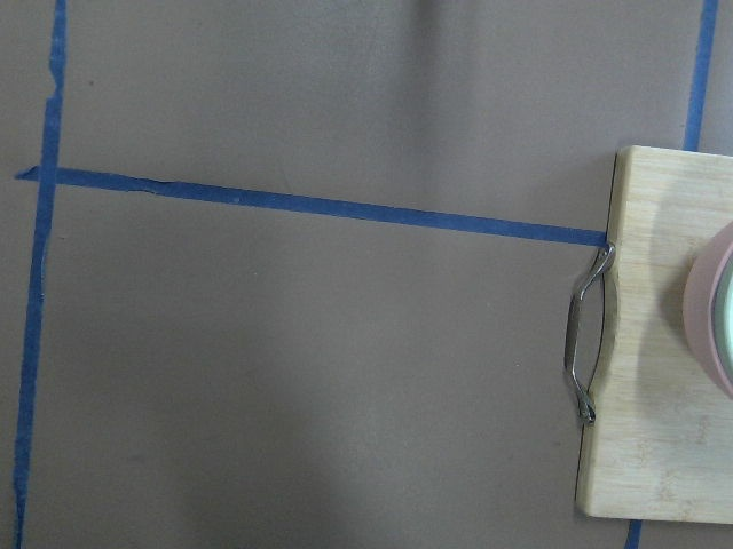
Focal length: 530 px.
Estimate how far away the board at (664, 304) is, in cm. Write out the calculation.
Real span ~ 23.6 cm
Opposite edges: (653, 518), (672, 151)
Span in the image = sqrt((672 - 653)**2 + (518 - 151)**2) = 367 px
Distance from the camera = focal length * real span / span in the image = 530 * 23.6 / 367 = 34.1 cm
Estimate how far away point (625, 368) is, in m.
0.337
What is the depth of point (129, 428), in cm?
33.2
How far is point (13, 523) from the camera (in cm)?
33.0
